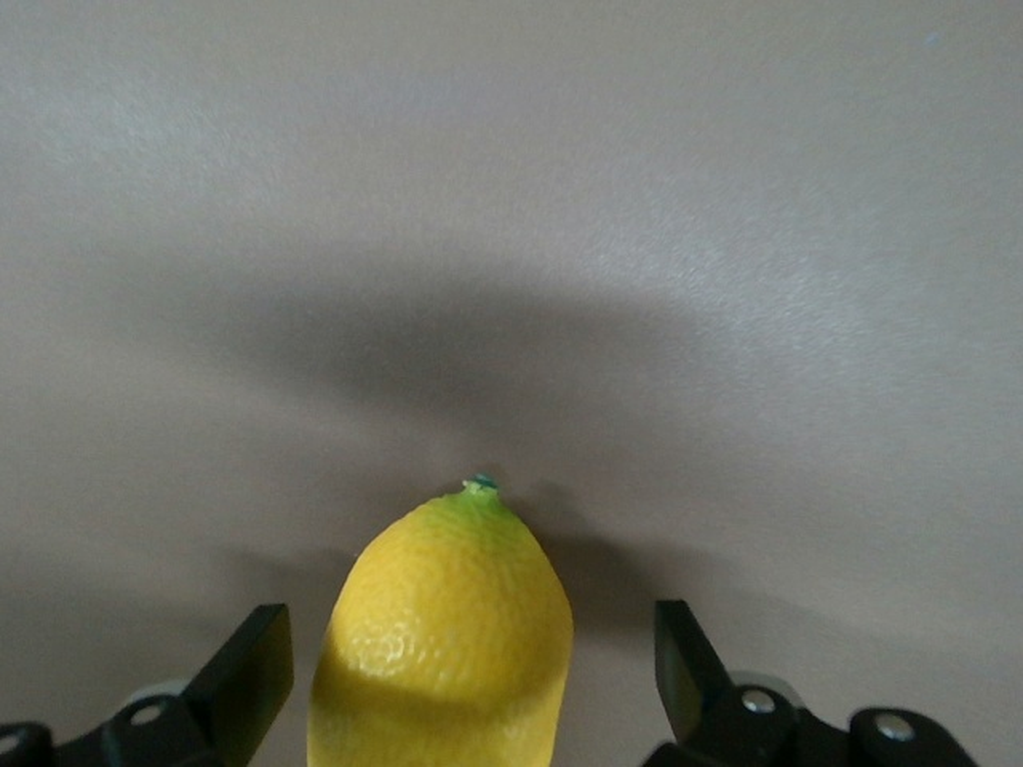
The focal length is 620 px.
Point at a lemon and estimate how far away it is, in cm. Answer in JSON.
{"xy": [441, 670], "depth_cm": 13.0}
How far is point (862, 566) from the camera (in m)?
0.16
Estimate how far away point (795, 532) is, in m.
0.16
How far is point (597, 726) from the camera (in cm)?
17.7
